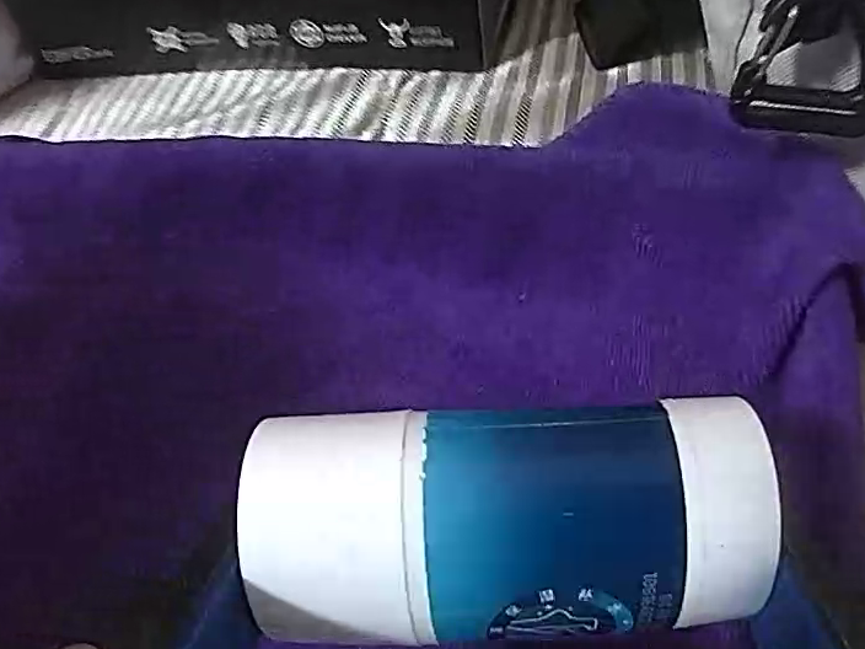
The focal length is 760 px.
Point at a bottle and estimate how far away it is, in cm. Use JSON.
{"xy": [601, 520], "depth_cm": 9.6}
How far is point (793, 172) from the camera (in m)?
0.161
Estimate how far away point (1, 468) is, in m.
0.174
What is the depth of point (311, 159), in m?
0.189
